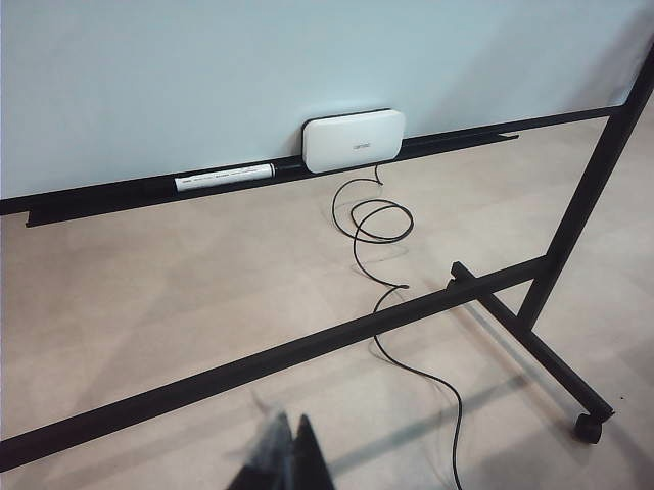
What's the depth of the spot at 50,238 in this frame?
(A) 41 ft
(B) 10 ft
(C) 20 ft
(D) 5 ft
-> D
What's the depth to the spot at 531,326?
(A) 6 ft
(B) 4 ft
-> B
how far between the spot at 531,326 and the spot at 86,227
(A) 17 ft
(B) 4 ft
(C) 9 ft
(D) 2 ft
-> B
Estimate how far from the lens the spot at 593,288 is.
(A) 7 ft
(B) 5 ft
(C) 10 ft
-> B
